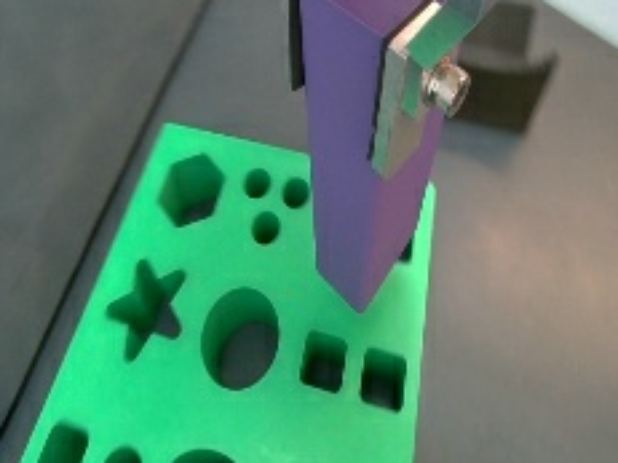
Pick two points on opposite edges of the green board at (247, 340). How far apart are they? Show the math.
Physical size: about 23.2 cm
Edges: (79, 326), (420, 355)
Size in pixels = sqrt((420 - 79)^2 + (355 - 326)^2) = 342 px
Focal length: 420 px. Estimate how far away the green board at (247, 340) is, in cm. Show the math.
Depth = focal length * physical size / size in pixels = 420 * 23.2 / 342 = 28.5 cm
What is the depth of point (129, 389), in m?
0.269
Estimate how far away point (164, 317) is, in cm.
33.1
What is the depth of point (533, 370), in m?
0.314
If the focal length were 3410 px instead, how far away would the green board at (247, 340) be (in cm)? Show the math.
Depth = focal length * physical size / size in pixels = 3410 * 23.2 / 342 = 231.3 cm
